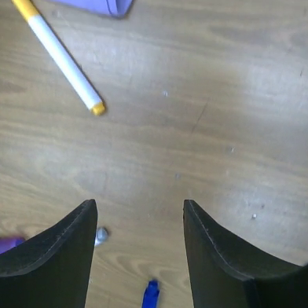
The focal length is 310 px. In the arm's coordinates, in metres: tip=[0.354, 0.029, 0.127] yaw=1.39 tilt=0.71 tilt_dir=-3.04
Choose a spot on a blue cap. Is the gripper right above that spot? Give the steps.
Blue cap: pixel (149, 300)
Where the gripper would land: (175, 165)
Offset right in the picture: about -0.023 m
Offset up in the picture: about -0.125 m
Picture right, in the arm's axes = (cos(yaw), sin(yaw)) = (cos(1.39), sin(1.39)) = (0.180, 0.984)
Picture up, in the arm's axes = (-sin(yaw), cos(yaw)) = (-0.984, 0.180)
Move = offset right * picture right + offset up * picture up = -0.023 * (0.180, 0.984) + (-0.125) * (-0.984, 0.180) = (0.119, -0.045) m
Goal = tip + move = (0.354, 0.029) + (0.119, -0.045) = (0.473, -0.016) m
Distance to move = sqrt(0.119^2 + (-0.045)^2) = 0.127 m
Lined up (within 0.02 m)? 0.127 >= 0.02, so no
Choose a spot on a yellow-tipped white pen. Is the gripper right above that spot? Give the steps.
Yellow-tipped white pen: pixel (55, 51)
Where the gripper would land: (175, 165)
Offset right in the picture: about -0.097 m
Offset up in the picture: about 0.093 m
Picture right, in the arm's axes = (cos(yaw), sin(yaw)) = (cos(1.39), sin(1.39)) = (0.180, 0.984)
Picture up, in the arm's axes = (-sin(yaw), cos(yaw)) = (-0.984, 0.180)
Move = offset right * picture right + offset up * picture up = -0.097 * (0.180, 0.984) + 0.093 * (-0.984, 0.180) = (-0.109, -0.079) m
Goal = tip + move = (0.354, 0.029) + (-0.109, -0.079) = (0.245, -0.050) m
Distance to move = sqrt((-0.109)^2 + (-0.079)^2) = 0.135 m
Lined up (within 0.02 m)? 0.135 >= 0.02, so no
